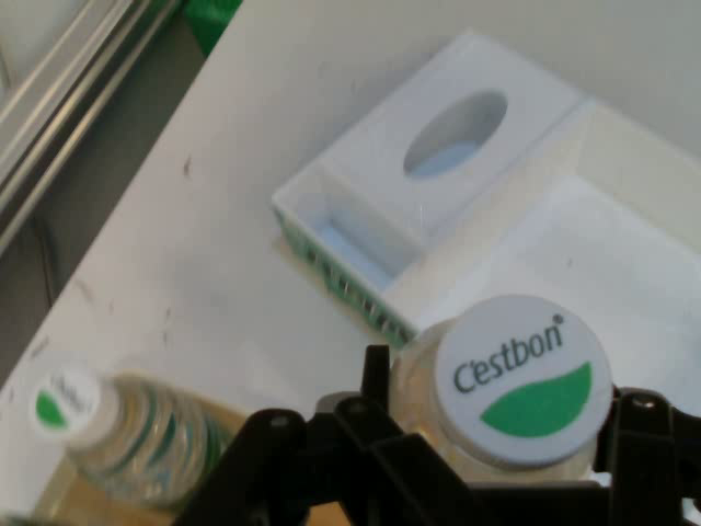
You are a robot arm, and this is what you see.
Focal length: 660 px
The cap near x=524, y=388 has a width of 0.036 metres.
